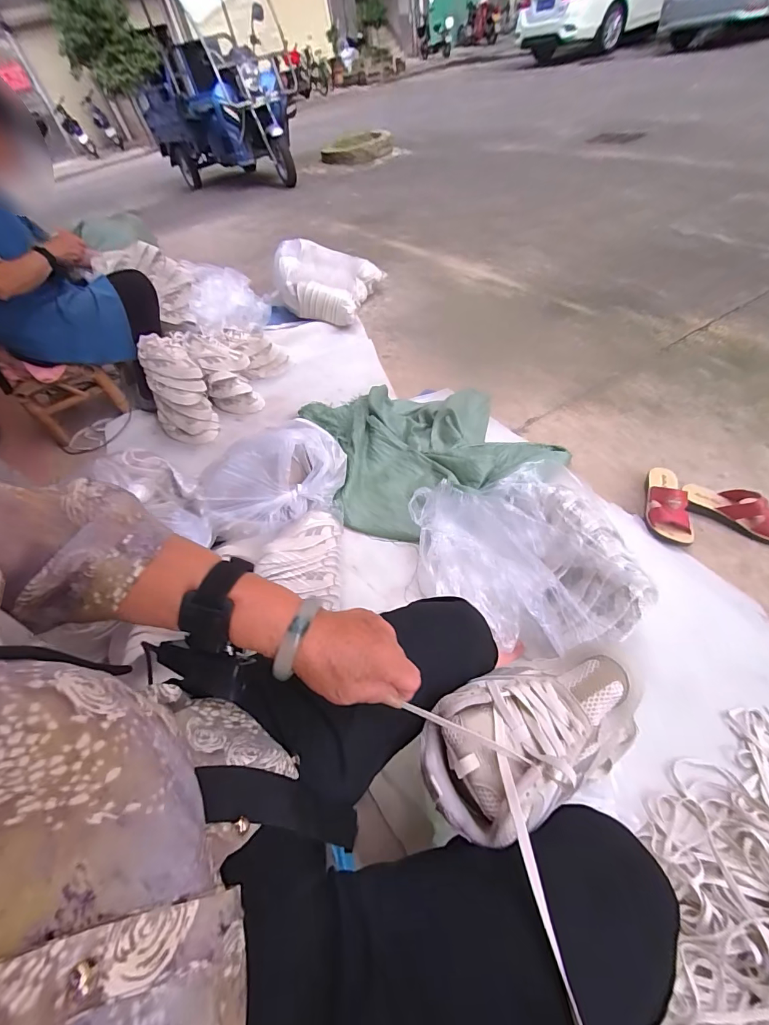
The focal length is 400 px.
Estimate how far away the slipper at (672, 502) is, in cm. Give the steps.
Opposite edges: (660, 467), (674, 545)
Physical size across the view ≈ 18.7 cm
Size in the image = √((674 − 660)² + (545 − 467)²) = 79 px
Depth = focal length × physical size / size in the image = 400 × 18.7 / 79 = 94.7 cm
